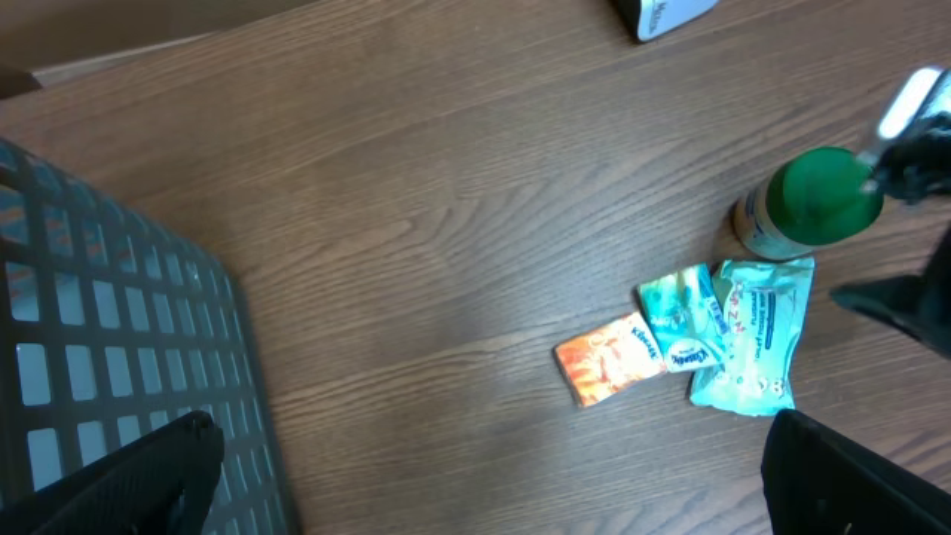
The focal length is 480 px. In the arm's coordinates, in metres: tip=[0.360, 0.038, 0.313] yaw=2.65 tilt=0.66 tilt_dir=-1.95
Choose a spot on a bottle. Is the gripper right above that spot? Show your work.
Bottle: at (810, 207)
Where the gripper would land: (507, 382)
Offset right in the picture ~ 0.210 m
Offset up in the picture ~ 0.121 m
Picture right, in the arm's axes = (cos(yaw), sin(yaw)) = (cos(2.65), sin(2.65)) = (-0.882, 0.472)
Picture up, in the arm's axes = (-sin(yaw), cos(yaw)) = (-0.472, -0.882)
Move = offset right * picture right + offset up * picture up = 0.210 * (-0.882, 0.472) + 0.121 * (-0.472, -0.882) = (-0.242, -0.008) m
Target = tip + move = (0.360, 0.038) + (-0.242, -0.008) = (0.118, 0.030) m
Distance to move = sqrt((-0.242)**2 + (-0.008)**2) = 0.242 m
Lined up (within 0.02 m)? 0.242 >= 0.02, so no
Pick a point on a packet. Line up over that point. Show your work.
Packet: at (745, 387)
Where the gripper would land: (507, 382)
Offset right in the picture ~ 0.182 m
Offset up in the picture ~ -0.001 m
Picture right, in the arm's axes = (cos(yaw), sin(yaw)) = (cos(2.65), sin(2.65)) = (-0.882, 0.472)
Picture up, in the arm's axes = (-sin(yaw), cos(yaw)) = (-0.472, -0.882)
Move = offset right * picture right + offset up * picture up = 0.182 * (-0.882, 0.472) + (-0.001) * (-0.472, -0.882) = (-0.160, 0.087) m
Target = tip + move = (0.360, 0.038) + (-0.160, 0.087) = (0.200, 0.125) m
Distance to move = sqrt((-0.160)**2 + 0.087**2) = 0.182 m
Lined up before the move (within 0.02 m)? 0.182 >= 0.02, so no
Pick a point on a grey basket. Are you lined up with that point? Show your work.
Grey basket: at (127, 344)
Where the gripper would land: (507, 382)
Offset right in the picture ~ -0.198 m
Offset up in the picture ~ 0.024 m
Picture right, in the arm's axes = (cos(yaw), sin(yaw)) = (cos(2.65), sin(2.65)) = (-0.882, 0.472)
Picture up, in the arm's axes = (-sin(yaw), cos(yaw)) = (-0.472, -0.882)
Move = offset right * picture right + offset up * picture up = -0.198 * (-0.882, 0.472) + 0.024 * (-0.472, -0.882) = (0.163, -0.115) m
Target = tip + move = (0.360, 0.038) + (0.163, -0.115) = (0.523, -0.077) m
Distance to move = sqrt(0.163**2 + (-0.115)**2) = 0.199 m
Lined up (within 0.02 m)? 0.199 >= 0.02, so no
